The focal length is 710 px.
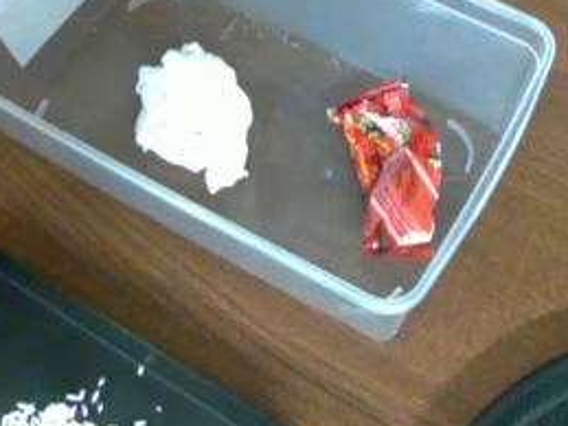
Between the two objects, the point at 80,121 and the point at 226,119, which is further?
the point at 80,121

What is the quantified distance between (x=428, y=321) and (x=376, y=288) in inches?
1.41

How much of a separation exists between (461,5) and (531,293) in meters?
0.17

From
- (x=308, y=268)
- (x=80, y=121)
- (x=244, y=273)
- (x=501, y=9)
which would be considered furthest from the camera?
(x=80, y=121)

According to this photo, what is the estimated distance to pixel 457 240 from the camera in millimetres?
317

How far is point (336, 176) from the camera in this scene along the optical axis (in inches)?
17.63

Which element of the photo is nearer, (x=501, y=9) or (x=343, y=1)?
(x=501, y=9)

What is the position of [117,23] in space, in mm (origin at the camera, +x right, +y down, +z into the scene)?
(-116, -134, 517)

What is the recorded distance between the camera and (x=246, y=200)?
0.45m

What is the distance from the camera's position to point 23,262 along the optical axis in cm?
41.7

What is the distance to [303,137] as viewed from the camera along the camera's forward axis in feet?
1.52

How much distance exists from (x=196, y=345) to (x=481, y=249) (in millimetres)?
177

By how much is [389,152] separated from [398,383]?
0.13m

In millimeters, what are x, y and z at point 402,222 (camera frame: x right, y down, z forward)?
(68, 6, 402)

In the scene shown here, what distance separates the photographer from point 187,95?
0.44m

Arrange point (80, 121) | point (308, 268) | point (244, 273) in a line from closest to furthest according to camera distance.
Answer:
1. point (308, 268)
2. point (244, 273)
3. point (80, 121)

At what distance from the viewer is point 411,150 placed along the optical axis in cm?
41.4

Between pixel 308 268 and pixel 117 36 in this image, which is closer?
pixel 308 268

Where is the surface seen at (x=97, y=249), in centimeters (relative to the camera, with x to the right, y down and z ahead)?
(-11.1, 2.2, 44.7)

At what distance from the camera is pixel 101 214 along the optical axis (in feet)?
1.50

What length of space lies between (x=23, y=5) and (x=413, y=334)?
0.31 metres

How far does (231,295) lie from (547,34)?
229 millimetres

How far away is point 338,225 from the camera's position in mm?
433
